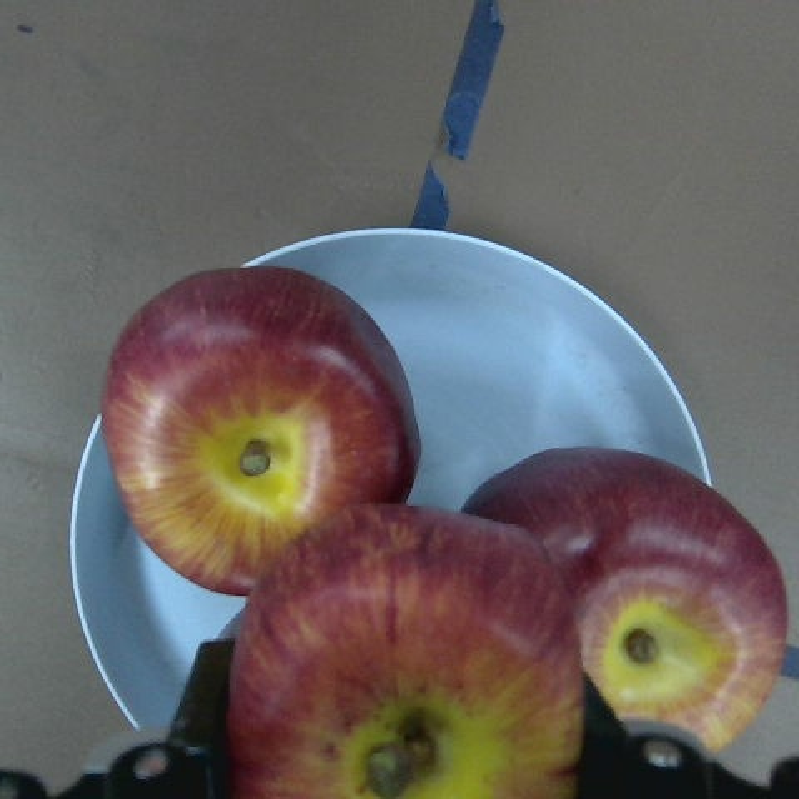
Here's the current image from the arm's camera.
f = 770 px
[INFO] lateral correction for the apple near (x=673, y=578): Right 65 mm.
[INFO] the apple near (x=673, y=578) axial distance ahead of gripper: 12 mm.
